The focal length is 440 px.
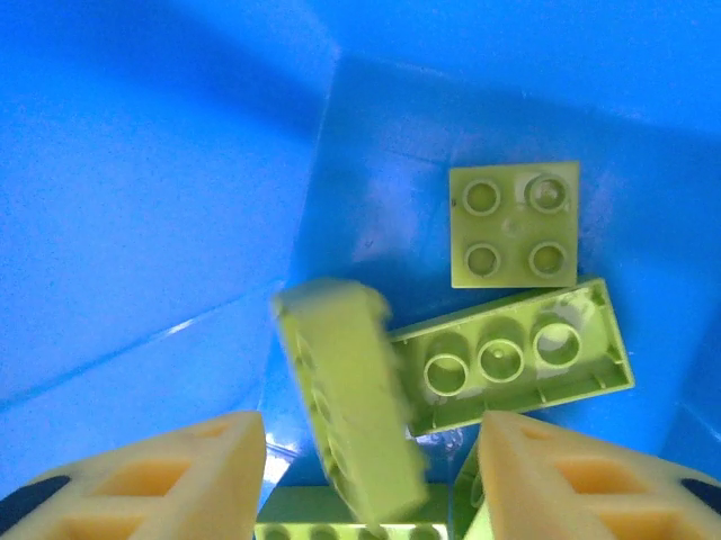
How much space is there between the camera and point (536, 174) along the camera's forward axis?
0.355 ft

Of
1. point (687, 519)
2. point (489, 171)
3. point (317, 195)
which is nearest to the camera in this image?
point (687, 519)

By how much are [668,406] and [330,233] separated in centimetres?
11.4

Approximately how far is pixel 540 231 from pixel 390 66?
64mm

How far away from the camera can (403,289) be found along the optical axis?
0.14m

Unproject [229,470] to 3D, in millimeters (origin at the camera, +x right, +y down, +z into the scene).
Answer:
(-22, 33, 72)

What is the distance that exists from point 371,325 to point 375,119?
62mm

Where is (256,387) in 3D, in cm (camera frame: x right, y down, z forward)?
(-3.7, 3.9, 14.8)

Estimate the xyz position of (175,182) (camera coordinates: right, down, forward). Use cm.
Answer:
(-3.5, -1.6, 8.2)

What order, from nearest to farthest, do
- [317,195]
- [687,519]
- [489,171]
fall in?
1. [687,519]
2. [489,171]
3. [317,195]

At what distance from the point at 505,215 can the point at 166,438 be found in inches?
3.51

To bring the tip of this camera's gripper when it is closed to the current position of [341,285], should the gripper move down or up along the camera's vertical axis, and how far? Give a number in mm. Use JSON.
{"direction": "up", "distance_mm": 31}

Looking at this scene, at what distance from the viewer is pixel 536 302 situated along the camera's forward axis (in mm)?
118

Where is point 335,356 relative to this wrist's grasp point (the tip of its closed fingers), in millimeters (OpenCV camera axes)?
(-9, -13, 19)

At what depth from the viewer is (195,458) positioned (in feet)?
0.23

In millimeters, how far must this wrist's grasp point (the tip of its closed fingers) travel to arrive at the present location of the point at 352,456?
28

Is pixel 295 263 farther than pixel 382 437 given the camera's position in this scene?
Yes

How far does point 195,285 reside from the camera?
98mm

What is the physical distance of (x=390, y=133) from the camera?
13.2 cm

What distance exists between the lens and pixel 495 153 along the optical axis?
12.7 cm

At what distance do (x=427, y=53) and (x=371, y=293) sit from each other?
65 mm

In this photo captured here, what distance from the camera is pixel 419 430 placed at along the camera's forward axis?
0.13 m

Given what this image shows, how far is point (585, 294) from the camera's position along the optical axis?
120 mm

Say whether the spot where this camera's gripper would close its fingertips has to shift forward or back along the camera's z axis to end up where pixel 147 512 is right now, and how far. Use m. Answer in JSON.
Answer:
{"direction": "back", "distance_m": 0.037}

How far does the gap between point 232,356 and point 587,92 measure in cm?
11.8

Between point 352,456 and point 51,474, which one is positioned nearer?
point 51,474

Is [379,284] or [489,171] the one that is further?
[379,284]
